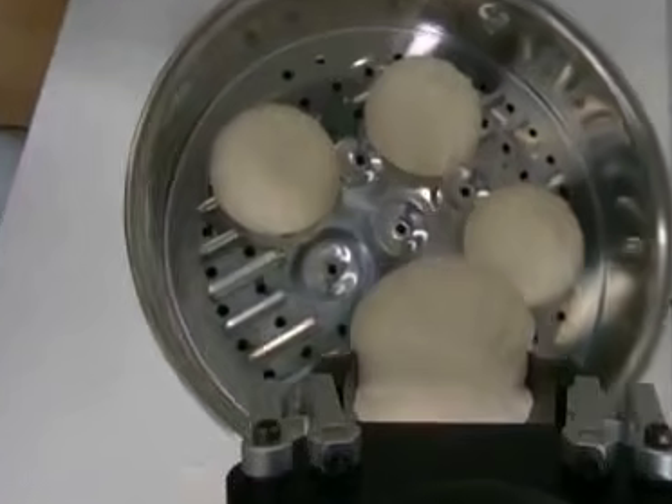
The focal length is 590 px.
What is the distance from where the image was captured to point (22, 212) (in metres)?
0.51

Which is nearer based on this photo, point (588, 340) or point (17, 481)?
point (588, 340)

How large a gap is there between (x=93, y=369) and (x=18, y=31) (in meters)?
1.13

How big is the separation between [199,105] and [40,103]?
0.24 m

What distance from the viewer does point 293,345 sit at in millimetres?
354

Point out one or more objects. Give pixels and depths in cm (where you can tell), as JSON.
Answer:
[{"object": "held baozi", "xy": [439, 315]}, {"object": "steamer", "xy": [176, 127], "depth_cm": 34.1}]

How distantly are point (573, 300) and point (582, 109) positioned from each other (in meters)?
0.12

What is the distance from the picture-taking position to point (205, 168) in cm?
37.0

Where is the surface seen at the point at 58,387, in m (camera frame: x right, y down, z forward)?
(-0.207, 0.101, 0.481)

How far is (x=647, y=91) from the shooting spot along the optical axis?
0.58m

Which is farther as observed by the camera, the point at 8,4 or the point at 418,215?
the point at 8,4

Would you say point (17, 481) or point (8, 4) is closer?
point (17, 481)

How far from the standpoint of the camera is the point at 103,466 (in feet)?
1.55

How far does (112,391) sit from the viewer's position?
19.04 inches

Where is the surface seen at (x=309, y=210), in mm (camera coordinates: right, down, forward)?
(-14, -24, 347)

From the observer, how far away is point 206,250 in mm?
362

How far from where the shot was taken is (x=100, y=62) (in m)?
0.54

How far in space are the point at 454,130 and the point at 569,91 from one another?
8.0 centimetres
